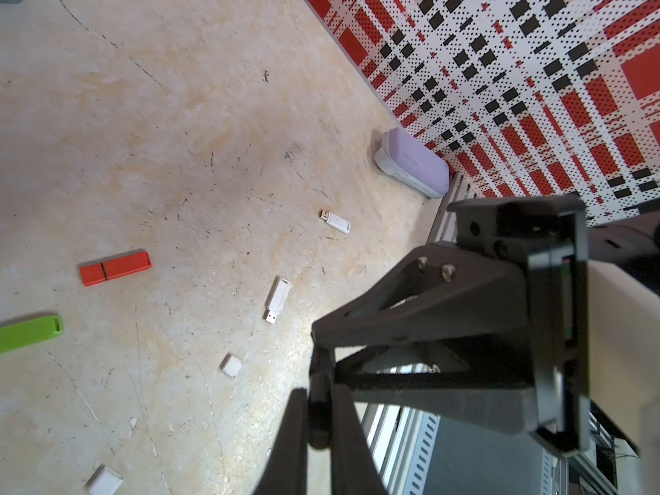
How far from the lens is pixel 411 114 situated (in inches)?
25.93

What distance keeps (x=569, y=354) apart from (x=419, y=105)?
634mm

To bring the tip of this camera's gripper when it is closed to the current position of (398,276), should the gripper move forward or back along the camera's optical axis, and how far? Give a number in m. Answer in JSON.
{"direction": "forward", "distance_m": 0.051}

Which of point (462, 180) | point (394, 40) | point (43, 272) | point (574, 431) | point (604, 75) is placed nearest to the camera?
point (574, 431)

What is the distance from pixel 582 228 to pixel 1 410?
1.253 feet

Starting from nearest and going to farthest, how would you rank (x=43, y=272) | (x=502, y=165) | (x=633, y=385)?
1. (x=633, y=385)
2. (x=43, y=272)
3. (x=502, y=165)

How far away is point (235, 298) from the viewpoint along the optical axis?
1.069 feet

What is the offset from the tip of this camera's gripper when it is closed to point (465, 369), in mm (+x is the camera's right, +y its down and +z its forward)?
(63, 1, 30)

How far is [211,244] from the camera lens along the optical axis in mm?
322

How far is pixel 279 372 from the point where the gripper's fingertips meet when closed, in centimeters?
26.6

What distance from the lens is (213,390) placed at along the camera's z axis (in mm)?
292

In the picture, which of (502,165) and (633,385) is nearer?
(633,385)

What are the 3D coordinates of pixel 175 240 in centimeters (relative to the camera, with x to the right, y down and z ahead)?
(-17.2, -0.7, 30.1)

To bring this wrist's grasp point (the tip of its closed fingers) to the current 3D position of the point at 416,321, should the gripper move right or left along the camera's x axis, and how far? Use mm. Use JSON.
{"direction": "right", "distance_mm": 38}

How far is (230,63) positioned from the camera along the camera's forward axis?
15.33 inches

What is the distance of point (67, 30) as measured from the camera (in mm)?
282

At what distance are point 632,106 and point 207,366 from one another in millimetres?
745

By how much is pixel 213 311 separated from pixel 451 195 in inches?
22.19

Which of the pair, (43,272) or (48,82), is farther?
(48,82)

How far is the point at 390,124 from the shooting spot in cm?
58.4

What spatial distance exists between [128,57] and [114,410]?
0.353 metres

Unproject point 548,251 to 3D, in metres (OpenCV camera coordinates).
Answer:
(0.079, 0.001, 0.105)

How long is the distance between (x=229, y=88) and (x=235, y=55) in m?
0.056

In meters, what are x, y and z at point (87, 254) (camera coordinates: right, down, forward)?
(-0.231, 0.006, 0.254)

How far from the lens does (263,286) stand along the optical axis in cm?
35.0

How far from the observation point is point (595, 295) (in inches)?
4.24

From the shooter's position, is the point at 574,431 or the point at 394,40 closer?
the point at 574,431
